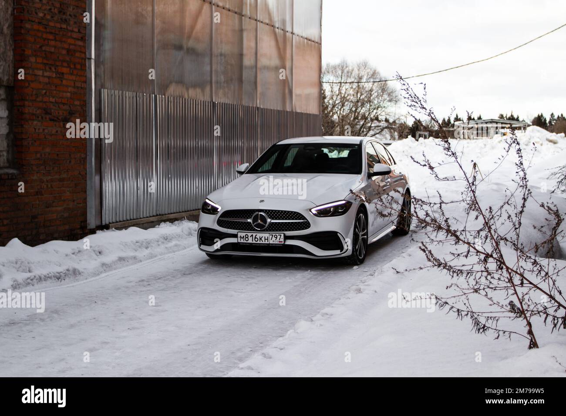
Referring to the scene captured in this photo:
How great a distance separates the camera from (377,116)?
77.0 metres

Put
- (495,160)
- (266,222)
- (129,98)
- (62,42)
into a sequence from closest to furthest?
(266,222) → (62,42) → (129,98) → (495,160)

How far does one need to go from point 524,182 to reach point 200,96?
9.98 meters

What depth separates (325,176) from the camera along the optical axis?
29.9 ft

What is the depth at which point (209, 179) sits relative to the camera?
1442 centimetres

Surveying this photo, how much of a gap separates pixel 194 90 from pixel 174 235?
4.19 m

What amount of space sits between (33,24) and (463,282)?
6557 millimetres

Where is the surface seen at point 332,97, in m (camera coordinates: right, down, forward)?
(5.37, -12.04, 73.38)

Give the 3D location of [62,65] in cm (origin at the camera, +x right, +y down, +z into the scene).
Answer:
(-317, -205, 969)

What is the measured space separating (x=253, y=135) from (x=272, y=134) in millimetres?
1324

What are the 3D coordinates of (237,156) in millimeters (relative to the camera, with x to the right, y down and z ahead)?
(-1073, -1205, 15773)

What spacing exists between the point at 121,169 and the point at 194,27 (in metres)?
4.21

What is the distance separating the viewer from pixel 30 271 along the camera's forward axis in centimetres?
781

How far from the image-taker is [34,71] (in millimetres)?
9211

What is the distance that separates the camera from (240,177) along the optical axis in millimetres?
9547

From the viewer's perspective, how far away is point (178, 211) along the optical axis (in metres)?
13.1

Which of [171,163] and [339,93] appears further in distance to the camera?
[339,93]

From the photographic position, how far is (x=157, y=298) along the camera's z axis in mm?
6984

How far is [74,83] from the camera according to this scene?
32.6 ft

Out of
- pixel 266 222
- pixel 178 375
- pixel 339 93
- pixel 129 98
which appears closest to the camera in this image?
pixel 178 375

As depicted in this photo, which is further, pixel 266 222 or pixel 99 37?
pixel 99 37

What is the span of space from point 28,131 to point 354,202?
4468 millimetres
